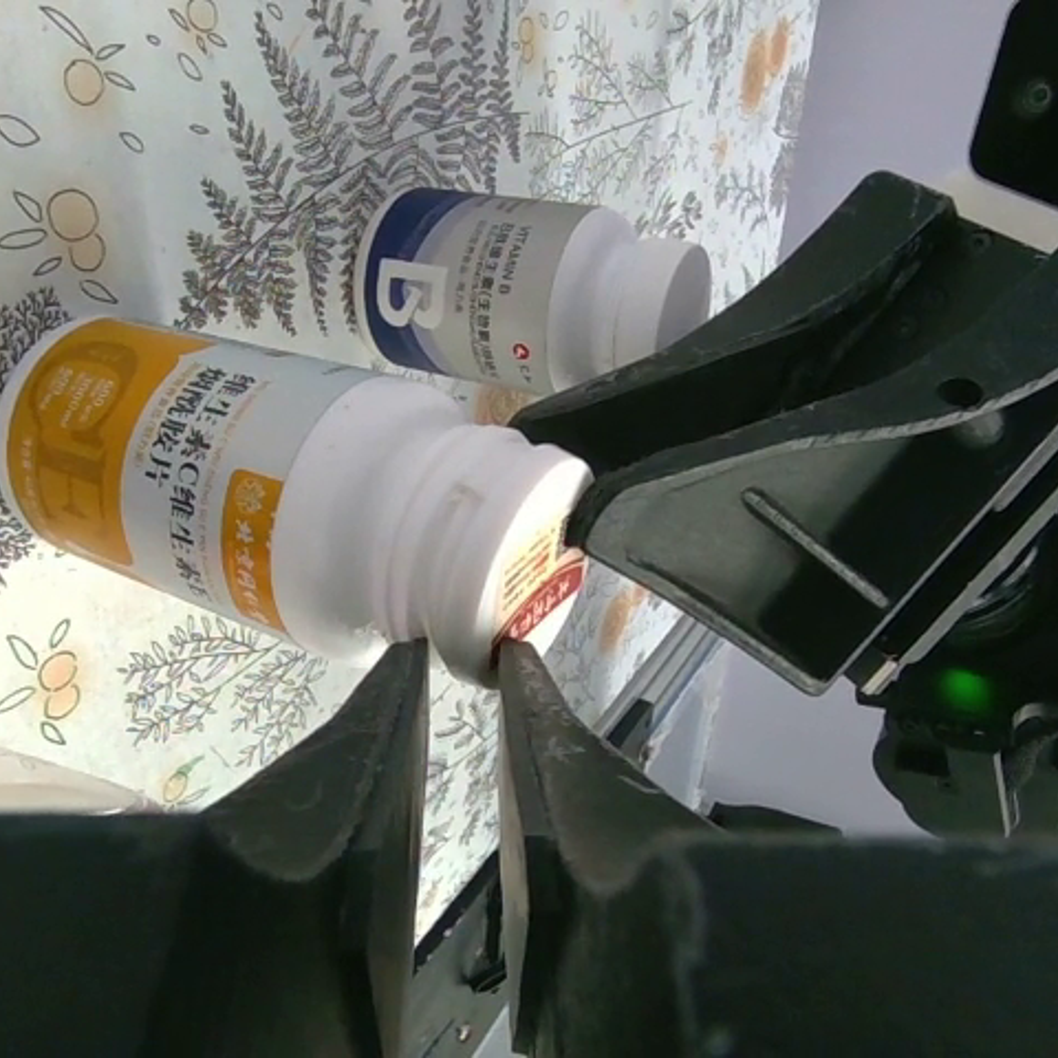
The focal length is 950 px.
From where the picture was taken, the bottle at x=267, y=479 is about 14.7 centimeters away.
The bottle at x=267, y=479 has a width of 4.5 centimeters.
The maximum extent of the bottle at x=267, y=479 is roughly 11.1 centimeters.
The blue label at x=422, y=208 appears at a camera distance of 25.2 centimeters.
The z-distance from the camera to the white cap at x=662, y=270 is 22.5 centimeters.
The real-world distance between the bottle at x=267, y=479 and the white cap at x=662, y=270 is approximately 12.2 centimeters.
